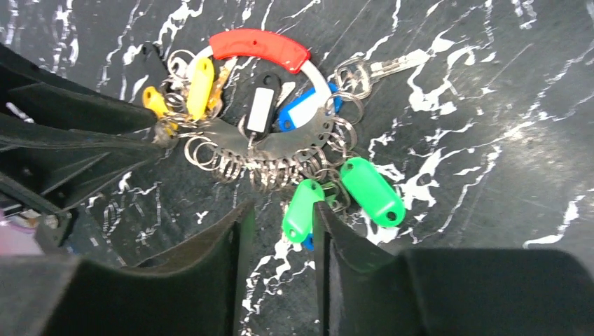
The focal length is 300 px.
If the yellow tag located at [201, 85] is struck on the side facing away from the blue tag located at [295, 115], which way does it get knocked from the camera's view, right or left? right
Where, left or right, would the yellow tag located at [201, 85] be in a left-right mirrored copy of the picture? right
